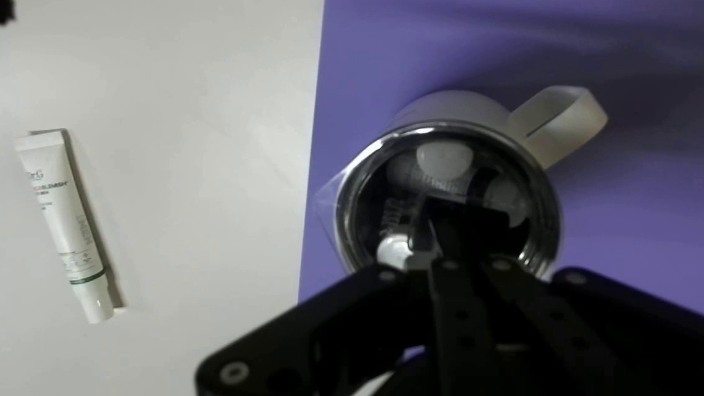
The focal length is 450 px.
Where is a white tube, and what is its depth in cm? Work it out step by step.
Position in the image: (65, 224)
Opposite edges: (36, 134), (94, 322)
Apparent size = √((94 - 36)² + (322 - 134)²) = 197 px
Physical size ≈ 14.2 cm
Depth = focal length · physical size / apparent size = 450 · 14.2 / 197 = 32.4 cm
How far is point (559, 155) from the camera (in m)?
0.169
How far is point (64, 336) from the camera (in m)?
0.379
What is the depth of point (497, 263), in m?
0.129
